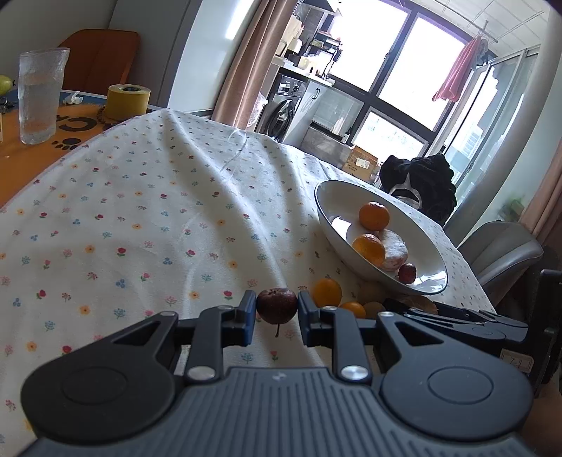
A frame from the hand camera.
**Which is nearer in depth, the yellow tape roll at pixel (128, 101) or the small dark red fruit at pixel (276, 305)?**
the small dark red fruit

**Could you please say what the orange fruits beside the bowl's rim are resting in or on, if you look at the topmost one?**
It is in the bowl

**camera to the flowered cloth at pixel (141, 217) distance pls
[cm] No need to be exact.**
approx. 21 centimeters

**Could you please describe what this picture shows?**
A black gripper reaches over a table with a patterned white cloth, where there are several round fruit-like items and a light-coloured bowl, in a bright room with large windows.

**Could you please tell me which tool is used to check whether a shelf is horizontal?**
A spirit level

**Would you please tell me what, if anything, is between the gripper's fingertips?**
A small, round, dark reddish-brown item

